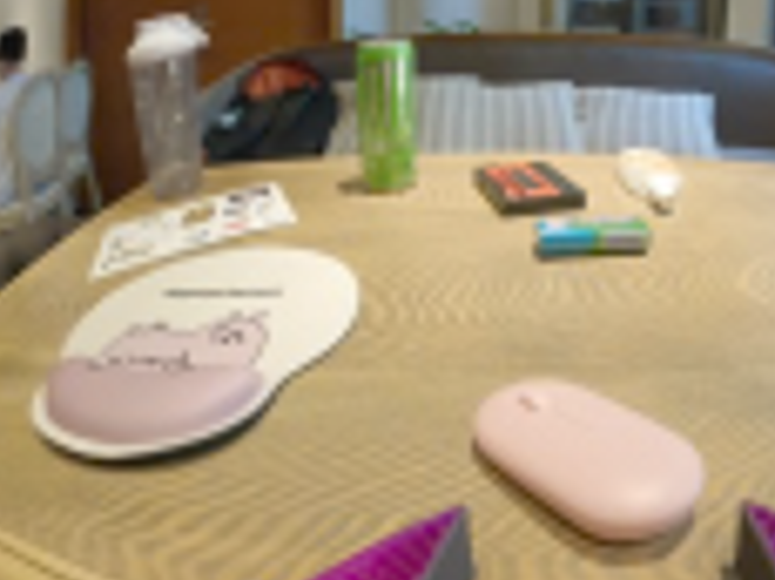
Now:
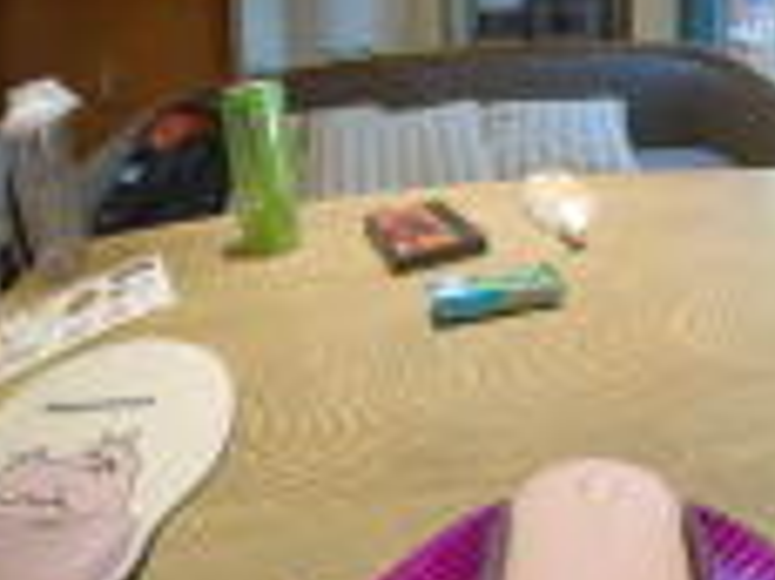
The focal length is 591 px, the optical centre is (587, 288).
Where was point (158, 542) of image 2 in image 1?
[284, 392]
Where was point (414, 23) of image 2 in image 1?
[514, 4]
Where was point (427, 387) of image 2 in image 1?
[530, 300]
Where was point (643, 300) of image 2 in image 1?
[715, 257]
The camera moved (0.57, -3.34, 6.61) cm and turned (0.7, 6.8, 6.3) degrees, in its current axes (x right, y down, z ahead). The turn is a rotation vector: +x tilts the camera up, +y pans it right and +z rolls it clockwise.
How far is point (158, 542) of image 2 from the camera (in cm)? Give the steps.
Same point in image 1: (284, 392)
Lens distortion: too large to triangulate
Depth ≈ 18.4 cm
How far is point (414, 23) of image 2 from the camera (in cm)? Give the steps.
Same point in image 1: (514, 4)
Lens distortion: too large to triangulate
Depth ≈ 259.0 cm
